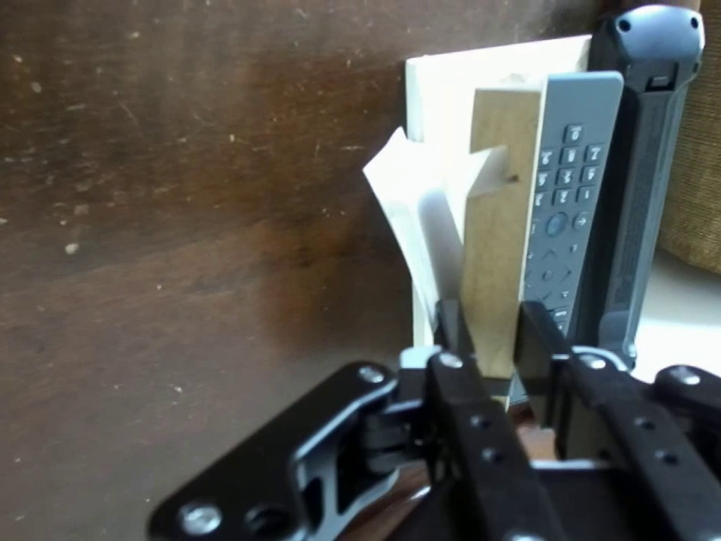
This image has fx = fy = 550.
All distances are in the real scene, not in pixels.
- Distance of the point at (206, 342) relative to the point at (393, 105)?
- Close to 0.116 m.
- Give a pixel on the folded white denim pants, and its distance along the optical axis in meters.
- The camera can't see the folded white denim pants from here.
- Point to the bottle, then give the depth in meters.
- There isn't a bottle in this view.
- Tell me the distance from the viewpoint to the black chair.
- I'd need a view that shows the black chair, and this one doesn't.
